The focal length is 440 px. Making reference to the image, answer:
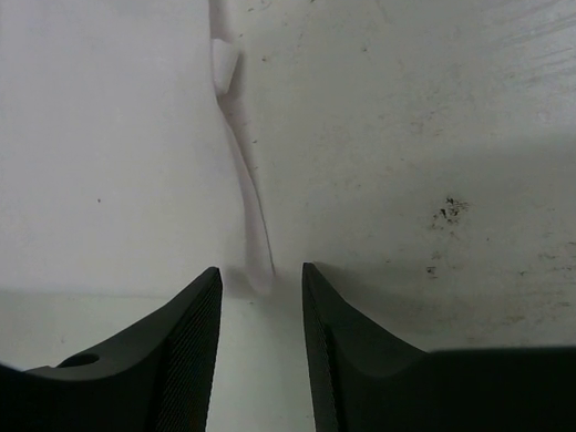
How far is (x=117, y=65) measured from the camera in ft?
0.632

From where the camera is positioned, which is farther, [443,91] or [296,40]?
[296,40]

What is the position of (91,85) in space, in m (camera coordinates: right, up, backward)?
(-0.095, 0.063, -0.207)

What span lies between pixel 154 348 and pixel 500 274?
0.088 meters

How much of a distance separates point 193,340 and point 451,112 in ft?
0.288

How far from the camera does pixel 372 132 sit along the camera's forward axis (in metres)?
0.129

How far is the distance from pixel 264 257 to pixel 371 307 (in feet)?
0.145

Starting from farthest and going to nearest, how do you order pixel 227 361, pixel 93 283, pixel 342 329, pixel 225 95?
pixel 93 283 > pixel 227 361 > pixel 225 95 > pixel 342 329

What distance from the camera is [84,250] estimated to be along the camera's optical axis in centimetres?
23.7

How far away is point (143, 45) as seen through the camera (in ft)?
0.592

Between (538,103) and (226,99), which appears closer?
(538,103)

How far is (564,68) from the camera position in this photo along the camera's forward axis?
0.099m

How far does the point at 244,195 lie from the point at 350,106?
0.174 feet

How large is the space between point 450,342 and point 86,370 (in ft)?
0.327

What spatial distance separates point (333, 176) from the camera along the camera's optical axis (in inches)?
5.47

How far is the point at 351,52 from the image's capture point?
5.04 inches

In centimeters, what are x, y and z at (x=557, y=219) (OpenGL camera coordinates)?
(6.5, -0.1, -10.5)

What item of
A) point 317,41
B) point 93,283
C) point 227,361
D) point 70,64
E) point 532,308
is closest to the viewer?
point 532,308

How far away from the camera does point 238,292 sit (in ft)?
0.568

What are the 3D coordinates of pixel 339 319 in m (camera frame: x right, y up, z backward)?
(0.011, -0.023, -0.096)

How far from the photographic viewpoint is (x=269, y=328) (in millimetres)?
167

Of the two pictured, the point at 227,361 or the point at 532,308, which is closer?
the point at 532,308

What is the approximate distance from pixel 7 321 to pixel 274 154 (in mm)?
294
